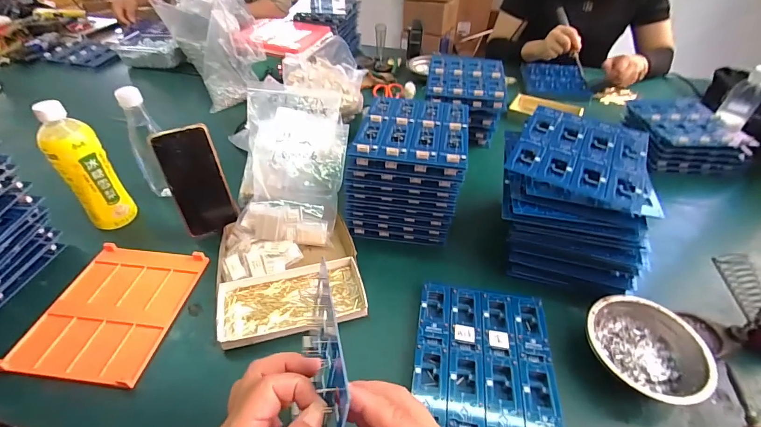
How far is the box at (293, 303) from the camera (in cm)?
50.2
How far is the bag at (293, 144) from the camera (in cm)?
65.7
